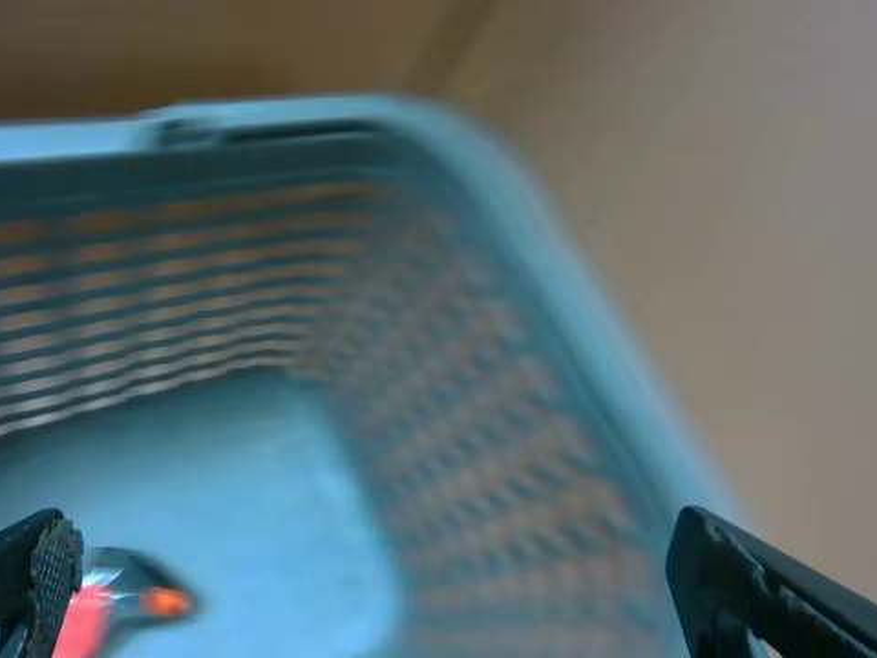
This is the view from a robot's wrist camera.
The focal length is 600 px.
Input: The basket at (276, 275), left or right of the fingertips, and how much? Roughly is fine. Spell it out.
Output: left six centimetres
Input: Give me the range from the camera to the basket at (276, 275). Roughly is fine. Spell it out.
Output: thirty-seven centimetres
